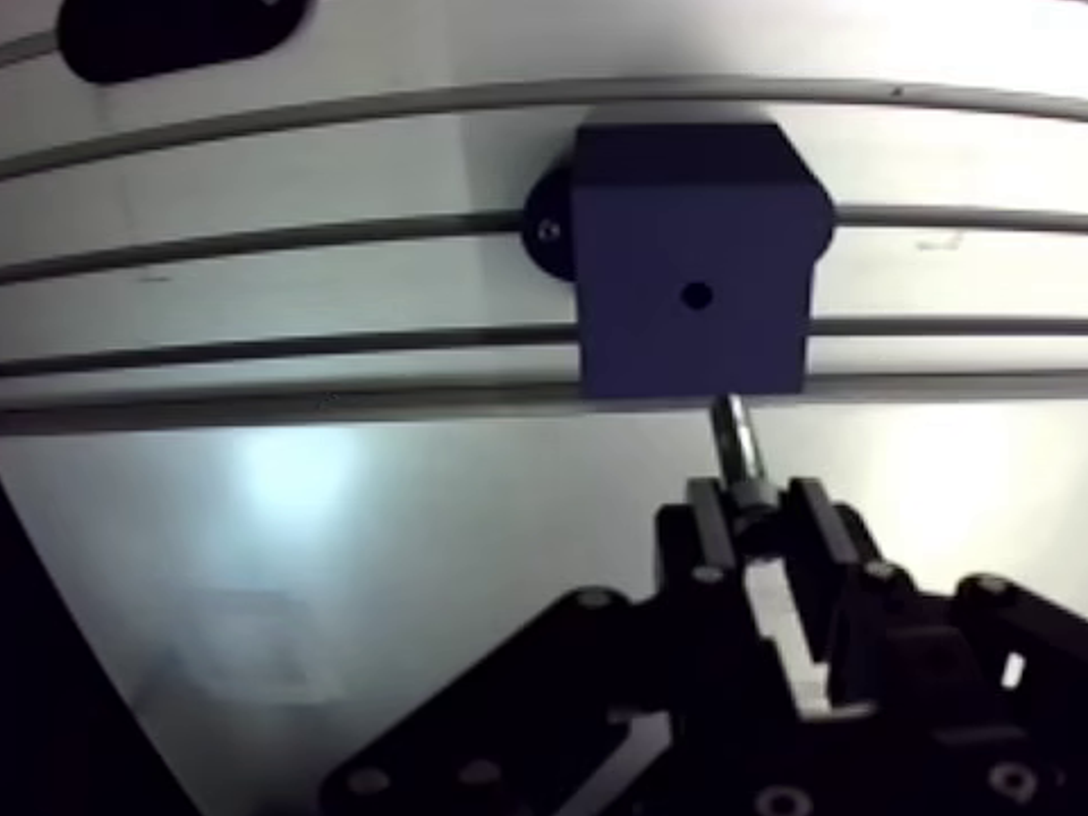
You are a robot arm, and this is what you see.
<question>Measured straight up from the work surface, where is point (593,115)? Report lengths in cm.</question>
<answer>0.0</answer>
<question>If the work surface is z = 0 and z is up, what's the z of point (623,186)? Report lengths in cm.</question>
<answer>6.8</answer>
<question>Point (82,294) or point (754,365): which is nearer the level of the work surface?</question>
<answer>point (82,294)</answer>
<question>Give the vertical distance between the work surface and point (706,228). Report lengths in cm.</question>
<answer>6.9</answer>
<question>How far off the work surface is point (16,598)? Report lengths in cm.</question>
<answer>1.6</answer>
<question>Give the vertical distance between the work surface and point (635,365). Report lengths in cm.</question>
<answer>6.7</answer>
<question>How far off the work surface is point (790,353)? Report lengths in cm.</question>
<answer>6.7</answer>
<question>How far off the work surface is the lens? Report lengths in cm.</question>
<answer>31.5</answer>
